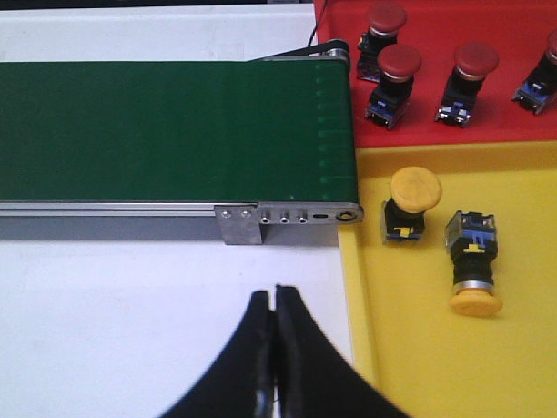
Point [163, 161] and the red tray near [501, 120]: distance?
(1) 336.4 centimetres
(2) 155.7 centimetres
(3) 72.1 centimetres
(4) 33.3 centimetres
(4) 33.3 centimetres
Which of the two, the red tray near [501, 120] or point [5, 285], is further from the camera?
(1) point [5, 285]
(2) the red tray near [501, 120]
(2) the red tray near [501, 120]
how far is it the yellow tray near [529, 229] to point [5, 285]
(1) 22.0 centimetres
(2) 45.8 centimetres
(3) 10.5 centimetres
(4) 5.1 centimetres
(2) 45.8 centimetres
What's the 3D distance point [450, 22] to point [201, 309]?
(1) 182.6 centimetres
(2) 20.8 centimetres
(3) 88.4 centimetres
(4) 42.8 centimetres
(4) 42.8 centimetres
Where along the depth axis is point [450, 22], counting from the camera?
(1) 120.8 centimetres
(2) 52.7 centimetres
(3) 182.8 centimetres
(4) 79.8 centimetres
(2) 52.7 centimetres
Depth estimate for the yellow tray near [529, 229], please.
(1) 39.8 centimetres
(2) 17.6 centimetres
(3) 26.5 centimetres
(1) 39.8 centimetres
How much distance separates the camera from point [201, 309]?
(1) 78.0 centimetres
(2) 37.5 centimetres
(2) 37.5 centimetres
